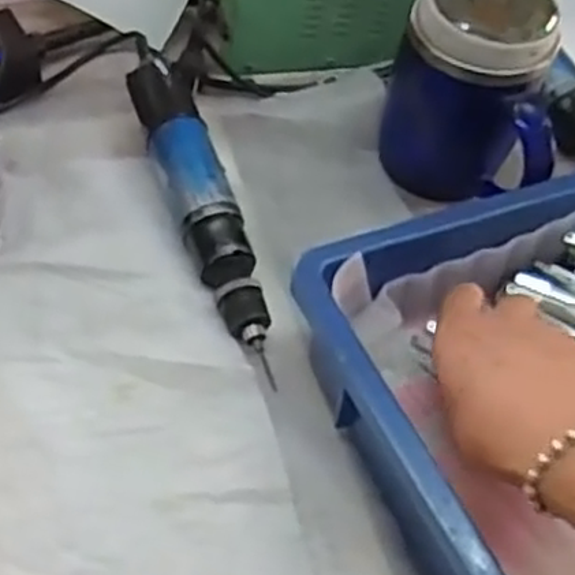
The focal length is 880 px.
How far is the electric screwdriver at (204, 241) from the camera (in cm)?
53.0
